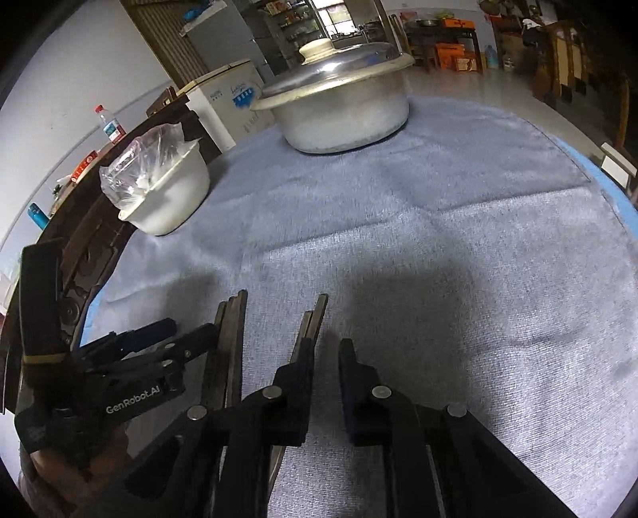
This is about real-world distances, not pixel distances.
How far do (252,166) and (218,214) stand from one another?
0.106m

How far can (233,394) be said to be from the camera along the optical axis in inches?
5.64

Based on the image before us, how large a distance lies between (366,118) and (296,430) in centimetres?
27.7

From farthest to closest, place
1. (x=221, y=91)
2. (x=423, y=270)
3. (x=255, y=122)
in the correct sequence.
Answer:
(x=255, y=122) → (x=221, y=91) → (x=423, y=270)

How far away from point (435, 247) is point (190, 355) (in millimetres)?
180

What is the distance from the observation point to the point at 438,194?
18.0 centimetres

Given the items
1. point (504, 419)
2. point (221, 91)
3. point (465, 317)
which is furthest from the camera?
point (221, 91)

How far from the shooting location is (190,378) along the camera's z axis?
0.169 metres

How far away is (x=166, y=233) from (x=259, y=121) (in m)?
1.837

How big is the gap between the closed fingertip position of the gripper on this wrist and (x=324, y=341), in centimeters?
1.9

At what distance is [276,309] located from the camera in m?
0.175

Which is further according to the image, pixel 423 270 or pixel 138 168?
pixel 138 168

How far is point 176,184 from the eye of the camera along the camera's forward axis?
281 millimetres

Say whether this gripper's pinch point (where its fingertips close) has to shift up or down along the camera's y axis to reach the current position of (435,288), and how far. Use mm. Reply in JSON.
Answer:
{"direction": "up", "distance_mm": 32}

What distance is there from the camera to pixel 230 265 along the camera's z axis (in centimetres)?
22.3

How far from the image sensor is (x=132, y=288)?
294mm

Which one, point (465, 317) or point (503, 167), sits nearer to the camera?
point (465, 317)

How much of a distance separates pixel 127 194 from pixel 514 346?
1.450 feet

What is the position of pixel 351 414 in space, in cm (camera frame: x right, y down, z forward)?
(0.9, 4.3, 7.1)

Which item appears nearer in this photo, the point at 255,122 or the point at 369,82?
the point at 369,82

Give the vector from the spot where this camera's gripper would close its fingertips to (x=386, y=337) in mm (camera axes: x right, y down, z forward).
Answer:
(35, -4, 7)

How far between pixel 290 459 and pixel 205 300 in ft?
0.517

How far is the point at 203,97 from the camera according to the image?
1.034 meters

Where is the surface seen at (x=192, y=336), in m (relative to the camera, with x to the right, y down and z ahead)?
(-0.090, 0.038, 0.148)

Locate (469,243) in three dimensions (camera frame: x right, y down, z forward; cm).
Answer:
(10.1, -2.6, 14.6)

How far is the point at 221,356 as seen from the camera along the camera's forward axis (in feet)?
0.542

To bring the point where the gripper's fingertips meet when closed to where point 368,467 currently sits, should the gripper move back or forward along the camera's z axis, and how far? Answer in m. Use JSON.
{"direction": "back", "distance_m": 0.030}
